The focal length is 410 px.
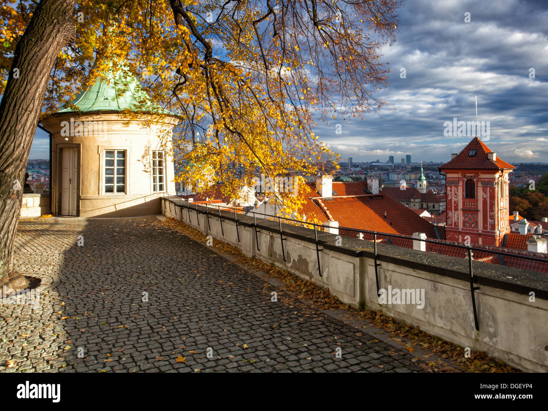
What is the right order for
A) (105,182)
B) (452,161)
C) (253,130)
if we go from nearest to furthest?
(253,130) < (105,182) < (452,161)

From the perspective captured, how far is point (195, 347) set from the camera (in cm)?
459

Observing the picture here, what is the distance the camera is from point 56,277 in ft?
25.8

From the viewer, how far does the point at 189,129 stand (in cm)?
1236

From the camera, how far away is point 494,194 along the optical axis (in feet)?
144

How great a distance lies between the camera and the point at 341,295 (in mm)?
6014

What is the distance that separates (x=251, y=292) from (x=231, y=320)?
4.46 ft

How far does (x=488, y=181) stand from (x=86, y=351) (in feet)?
156

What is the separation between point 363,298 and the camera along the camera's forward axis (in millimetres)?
5631

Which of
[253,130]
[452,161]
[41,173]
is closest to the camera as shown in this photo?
[253,130]

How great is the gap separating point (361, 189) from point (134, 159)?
26260mm

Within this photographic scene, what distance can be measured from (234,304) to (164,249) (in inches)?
206

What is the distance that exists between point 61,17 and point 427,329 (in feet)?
24.6

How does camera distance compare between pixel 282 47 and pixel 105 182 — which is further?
pixel 105 182

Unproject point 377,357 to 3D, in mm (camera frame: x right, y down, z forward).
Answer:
(1077, 1579, 4221)

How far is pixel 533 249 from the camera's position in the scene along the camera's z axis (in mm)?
33060

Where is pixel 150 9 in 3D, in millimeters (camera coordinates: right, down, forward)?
(-3280, -5187, 10771)

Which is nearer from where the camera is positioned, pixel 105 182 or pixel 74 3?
pixel 74 3

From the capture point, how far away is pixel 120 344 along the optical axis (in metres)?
4.69

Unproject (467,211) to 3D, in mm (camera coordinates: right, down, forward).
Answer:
(21958, 709, 46090)

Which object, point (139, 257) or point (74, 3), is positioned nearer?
point (74, 3)

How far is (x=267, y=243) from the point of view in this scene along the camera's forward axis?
8672 mm
